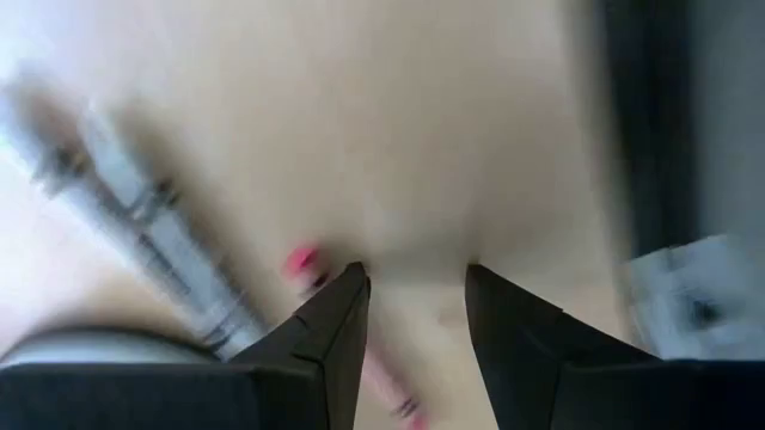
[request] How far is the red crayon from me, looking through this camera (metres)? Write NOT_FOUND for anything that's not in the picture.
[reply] about 0.107 m
